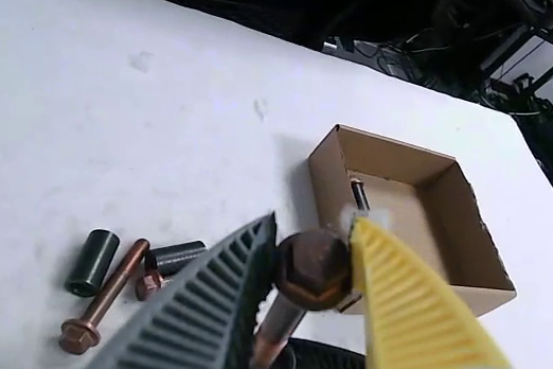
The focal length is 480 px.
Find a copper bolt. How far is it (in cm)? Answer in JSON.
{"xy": [313, 267], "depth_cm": 11.3}
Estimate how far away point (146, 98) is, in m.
0.378
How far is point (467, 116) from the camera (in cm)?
67.3
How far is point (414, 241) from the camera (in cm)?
44.1
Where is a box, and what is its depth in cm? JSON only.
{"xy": [391, 145], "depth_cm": 43.3}
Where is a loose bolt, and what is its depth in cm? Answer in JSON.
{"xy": [108, 295], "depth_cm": 26.0}
